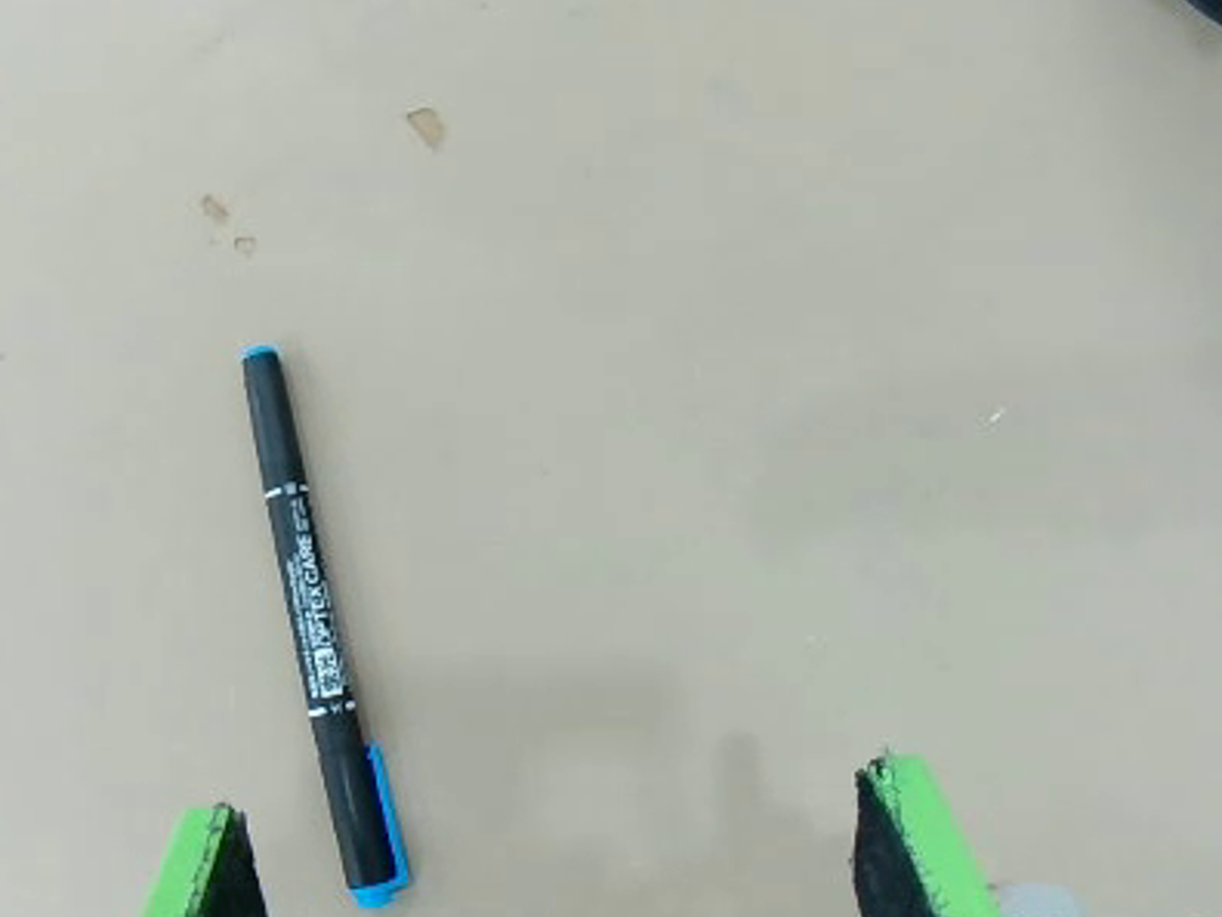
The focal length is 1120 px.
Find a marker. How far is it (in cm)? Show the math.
Position in the image: (353, 764)
Edges: (253, 347), (384, 903)
Size in the image = √((384 − 253)² + (903 − 347)²) = 571 px
True size ≈ 13.2 cm
Depth = focal length × true size ÷ size in the image = 1120 × 13.2 ÷ 571 = 25.9 cm
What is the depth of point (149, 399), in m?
0.271
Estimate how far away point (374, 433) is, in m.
0.260
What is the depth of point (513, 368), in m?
0.256
